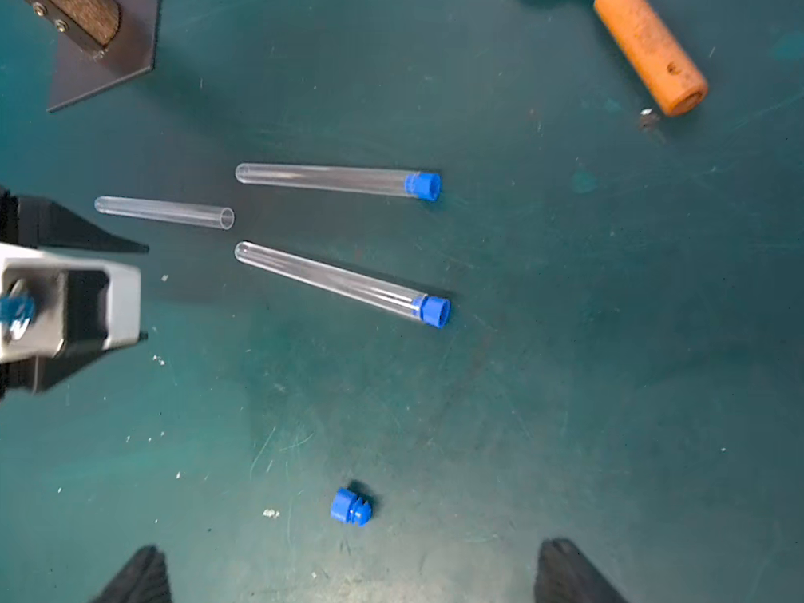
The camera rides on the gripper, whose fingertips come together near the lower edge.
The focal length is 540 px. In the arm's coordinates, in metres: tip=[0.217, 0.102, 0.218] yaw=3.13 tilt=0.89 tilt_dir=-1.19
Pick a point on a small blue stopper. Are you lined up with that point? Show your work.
Small blue stopper: pixel (352, 511)
Spot straight below the gripper: (518, 518)
Offset right in the picture ≈ -0.090 m
Offset up in the picture ≈ 0.001 m
Picture right, in the arm's axes = (cos(yaw), sin(yaw)) = (cos(3.13), sin(3.13)) = (-1.000, 0.012)
Picture up, in the arm's axes = (-sin(yaw), cos(yaw)) = (-0.012, -1.000)
Move = offset right * picture right + offset up * picture up = -0.090 * (-1.000, 0.012) + 0.001 * (-0.012, -1.000) = (0.090, -0.002) m
Target = tip + move = (0.217, 0.102) + (0.090, -0.002) = (0.307, 0.100) m
Length of the move = sqrt(0.090^2 + (-0.002)^2) = 0.090 m
Lined up (within 0.02 m)? 0.090 >= 0.02, so no
